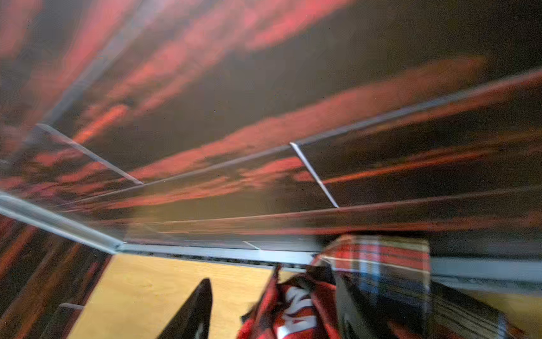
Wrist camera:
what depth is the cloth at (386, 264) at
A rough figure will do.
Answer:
23 cm
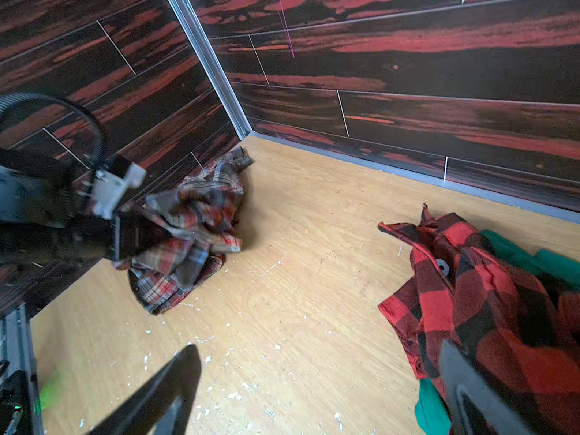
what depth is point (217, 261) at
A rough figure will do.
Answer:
52 cm
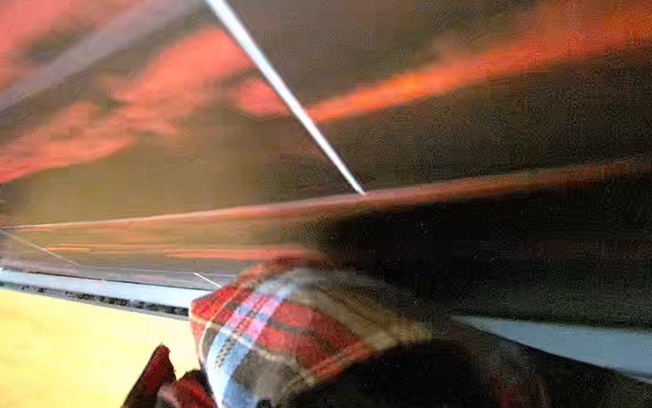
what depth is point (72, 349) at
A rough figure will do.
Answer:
47 cm
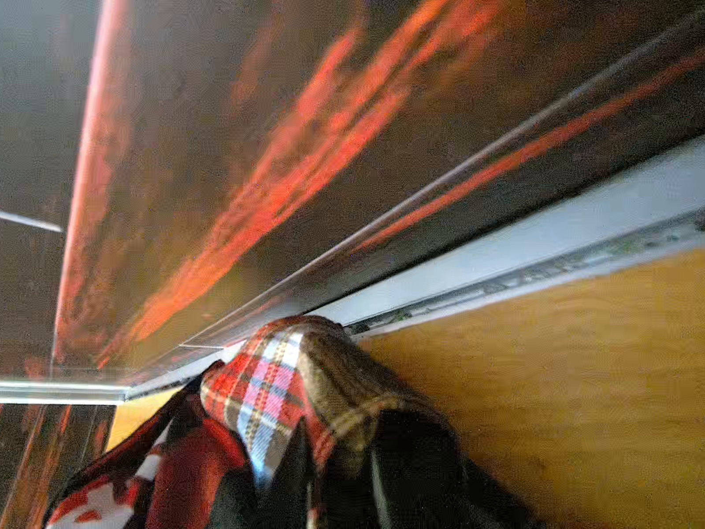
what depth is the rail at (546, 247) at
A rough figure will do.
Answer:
14 cm
